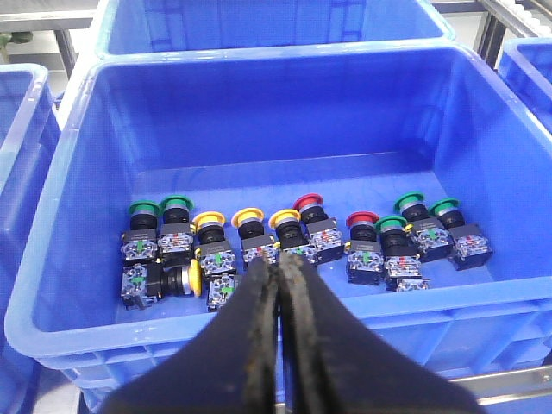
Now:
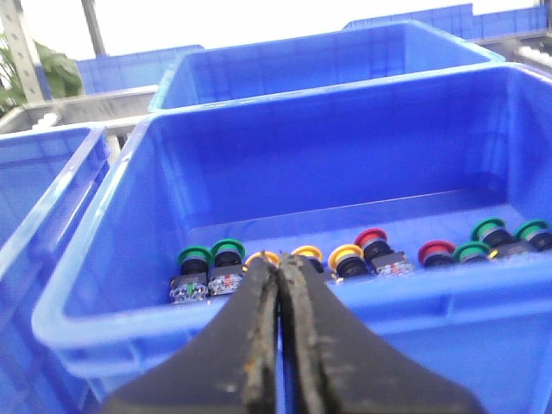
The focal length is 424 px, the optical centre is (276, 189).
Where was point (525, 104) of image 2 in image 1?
[463, 90]
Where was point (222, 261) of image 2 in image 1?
[171, 218]
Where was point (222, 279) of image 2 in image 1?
[171, 237]
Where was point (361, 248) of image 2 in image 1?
[299, 212]
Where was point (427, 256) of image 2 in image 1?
[354, 224]
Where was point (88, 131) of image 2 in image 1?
[30, 77]
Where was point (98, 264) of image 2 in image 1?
[57, 255]
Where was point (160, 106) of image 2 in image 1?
[107, 48]
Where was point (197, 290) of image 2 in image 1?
[147, 246]
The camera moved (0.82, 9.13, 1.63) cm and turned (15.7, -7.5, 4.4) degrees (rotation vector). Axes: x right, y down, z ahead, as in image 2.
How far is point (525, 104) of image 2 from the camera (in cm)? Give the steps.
Same point in image 1: (463, 90)
Lens distortion: small
Corrected for the turn = (463, 90) rotated by (-15.7, 7.5, -4.4) degrees = (523, 189)
Disparity in y = 189 - 104 = 85 px
Pixels from centre = 189 - 189 = 0 px
Depth = (focal length * move down - pixels from centre * move ahead) / disparity = (424 * 9.13 - 0 * 1.63) / 85 = (3871.12 - 0) / 85 = 3871.12 / 85 = 45.5 cm
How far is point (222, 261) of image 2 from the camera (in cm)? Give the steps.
Same point in image 1: (171, 218)
Lens distortion: small
Corrected for the turn = (171, 218) rotated by (-15.7, 7.5, -4.4) degrees = (231, 344)
Disparity in y = 344 - 261 = 83 px
Pixels from centre = 344 - 189 = 155 px
Depth = (focal length * move down - pixels from centre * move ahead) / disparity = (424 * 9.13 - 155 * 1.63) / 83 = (3871.12 - 252.65) / 83 = 3618.47 / 83 = 43.6 cm
